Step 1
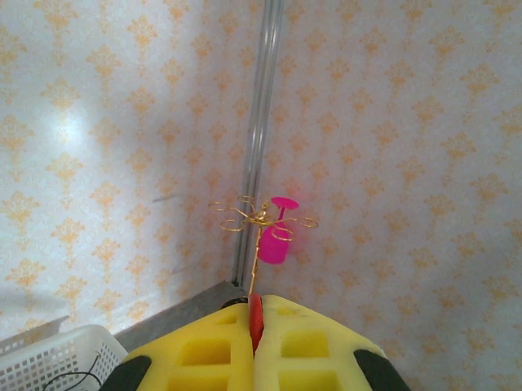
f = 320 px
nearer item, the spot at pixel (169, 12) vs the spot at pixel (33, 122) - The spot at pixel (33, 122).
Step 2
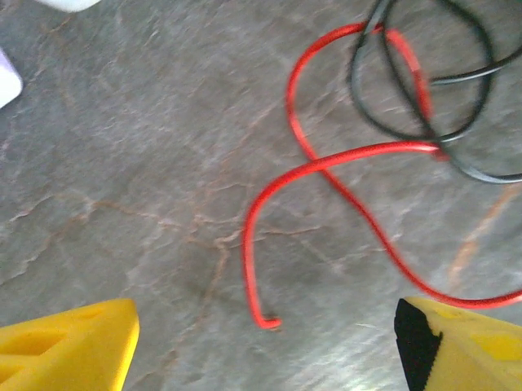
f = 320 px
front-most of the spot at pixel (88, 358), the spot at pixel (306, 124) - The spot at pixel (88, 358).
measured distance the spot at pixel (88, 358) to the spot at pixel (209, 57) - 5.1 inches.
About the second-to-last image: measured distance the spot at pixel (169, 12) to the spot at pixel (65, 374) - 27.9 inches.
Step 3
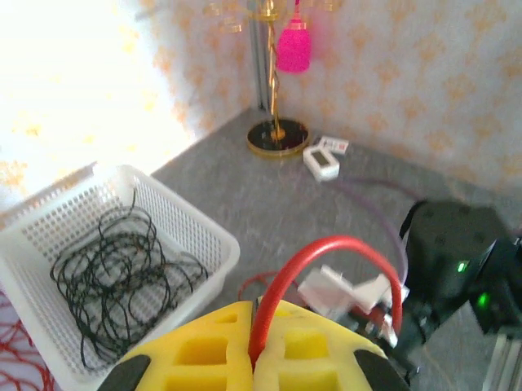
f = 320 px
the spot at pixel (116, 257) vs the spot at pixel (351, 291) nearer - The spot at pixel (351, 291).
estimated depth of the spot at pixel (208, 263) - 20.9 inches.
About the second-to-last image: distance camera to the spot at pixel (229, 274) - 5.8 inches.
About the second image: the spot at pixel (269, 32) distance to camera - 5.9 inches.
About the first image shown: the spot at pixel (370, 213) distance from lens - 29.4 inches.
